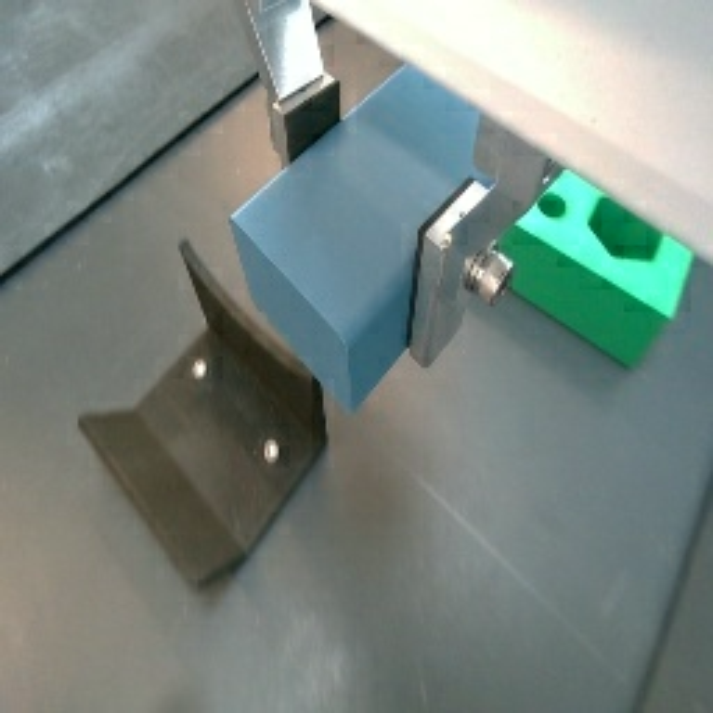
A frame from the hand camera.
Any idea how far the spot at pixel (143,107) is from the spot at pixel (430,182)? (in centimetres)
40 centimetres.
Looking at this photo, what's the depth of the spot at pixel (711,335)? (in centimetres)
33 centimetres.
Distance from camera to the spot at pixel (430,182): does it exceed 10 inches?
Nope.
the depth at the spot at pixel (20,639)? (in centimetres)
26 centimetres.
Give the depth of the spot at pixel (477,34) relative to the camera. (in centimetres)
7 centimetres.
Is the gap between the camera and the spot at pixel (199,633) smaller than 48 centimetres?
Yep.
